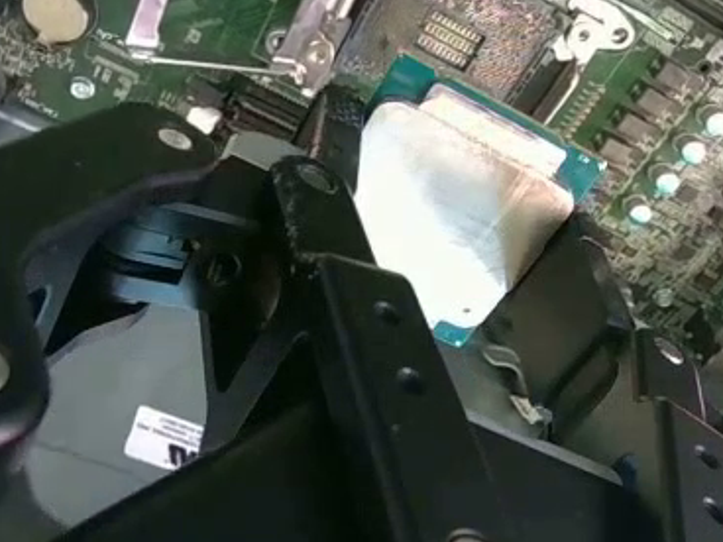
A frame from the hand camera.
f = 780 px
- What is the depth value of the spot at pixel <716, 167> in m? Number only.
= 0.269
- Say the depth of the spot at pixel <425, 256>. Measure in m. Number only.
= 0.150
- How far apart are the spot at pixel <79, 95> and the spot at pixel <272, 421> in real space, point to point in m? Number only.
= 0.217
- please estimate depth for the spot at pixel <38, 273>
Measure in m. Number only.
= 0.080
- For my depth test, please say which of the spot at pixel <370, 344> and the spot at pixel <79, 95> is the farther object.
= spot at pixel <79, 95>
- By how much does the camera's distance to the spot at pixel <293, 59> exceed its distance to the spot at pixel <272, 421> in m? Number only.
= 0.173
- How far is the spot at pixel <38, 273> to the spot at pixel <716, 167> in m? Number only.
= 0.250
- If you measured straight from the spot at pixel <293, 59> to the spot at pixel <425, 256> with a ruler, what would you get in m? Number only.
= 0.125
